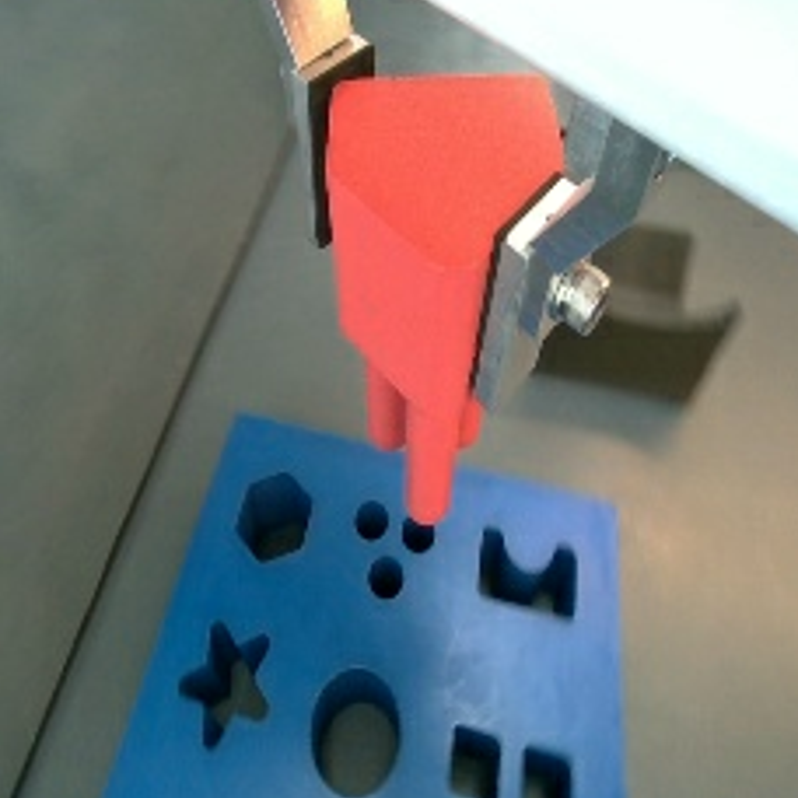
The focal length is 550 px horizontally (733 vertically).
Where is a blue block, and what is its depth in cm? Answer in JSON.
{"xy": [488, 638], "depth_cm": 27.4}
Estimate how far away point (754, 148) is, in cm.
6.1
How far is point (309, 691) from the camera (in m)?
0.264
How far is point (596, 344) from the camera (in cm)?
38.2
